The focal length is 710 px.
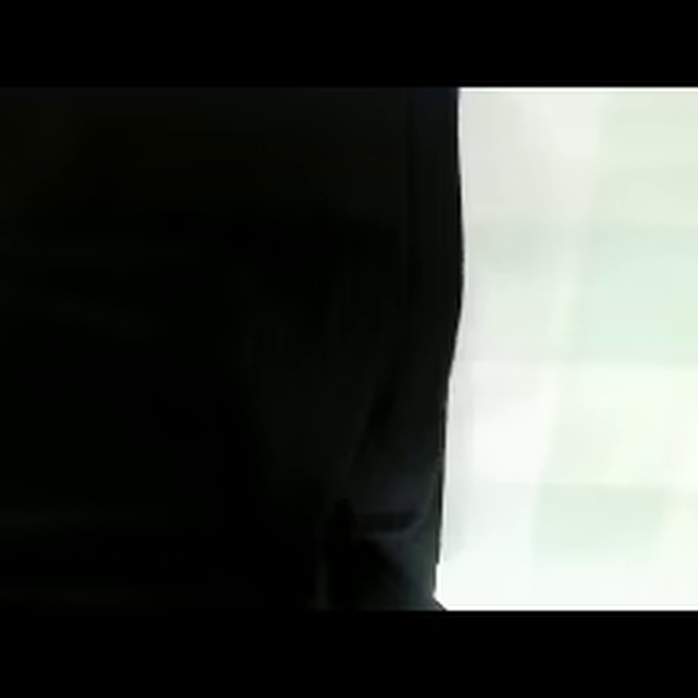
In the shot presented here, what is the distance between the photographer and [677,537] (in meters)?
0.238

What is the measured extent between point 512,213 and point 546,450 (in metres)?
0.076

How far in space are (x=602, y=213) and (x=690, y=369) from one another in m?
0.056

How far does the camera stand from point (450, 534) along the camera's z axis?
9.40 inches

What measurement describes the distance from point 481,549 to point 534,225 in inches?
4.26

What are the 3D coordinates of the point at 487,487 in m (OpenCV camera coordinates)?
(0.060, 0.032, 0.233)

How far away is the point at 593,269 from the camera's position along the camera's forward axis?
0.678 feet

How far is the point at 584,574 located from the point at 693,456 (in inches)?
2.08

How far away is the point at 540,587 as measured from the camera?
0.245 meters

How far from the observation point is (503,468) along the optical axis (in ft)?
0.755

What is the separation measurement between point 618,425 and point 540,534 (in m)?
0.045

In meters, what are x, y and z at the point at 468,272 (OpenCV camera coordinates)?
(0.048, -0.034, 0.208)

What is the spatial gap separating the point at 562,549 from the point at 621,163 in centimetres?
12.4

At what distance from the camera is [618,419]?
0.731 ft

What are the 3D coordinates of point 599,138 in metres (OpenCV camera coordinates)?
(0.080, -0.067, 0.193)

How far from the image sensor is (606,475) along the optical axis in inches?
9.06

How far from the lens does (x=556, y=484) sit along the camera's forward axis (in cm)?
23.2

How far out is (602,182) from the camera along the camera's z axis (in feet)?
0.647
